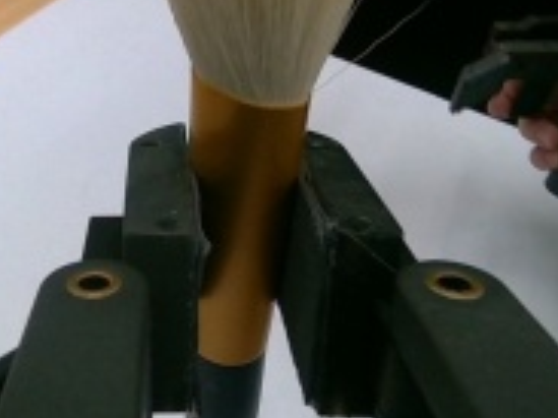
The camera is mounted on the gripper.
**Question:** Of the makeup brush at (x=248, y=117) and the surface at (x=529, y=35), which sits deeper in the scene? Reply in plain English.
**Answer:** Between the surface at (x=529, y=35) and the makeup brush at (x=248, y=117), the one that lies farther from the camera is the surface at (x=529, y=35).

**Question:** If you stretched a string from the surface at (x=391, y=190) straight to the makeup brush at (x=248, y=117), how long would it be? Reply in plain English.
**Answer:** As the crow flies, the surface at (x=391, y=190) to the makeup brush at (x=248, y=117) is 0.433 metres.

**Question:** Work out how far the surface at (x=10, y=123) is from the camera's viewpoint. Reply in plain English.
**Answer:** From the lens, the surface at (x=10, y=123) is about 0.440 metres away.

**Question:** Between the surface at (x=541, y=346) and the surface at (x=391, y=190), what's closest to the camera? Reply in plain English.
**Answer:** Between the surface at (x=541, y=346) and the surface at (x=391, y=190), the one that comes first in depth is the surface at (x=541, y=346).

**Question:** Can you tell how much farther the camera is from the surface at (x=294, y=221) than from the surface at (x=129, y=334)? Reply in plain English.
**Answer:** The surface at (x=294, y=221) sits deeper in the scene than the surface at (x=129, y=334), by 0.032 metres.

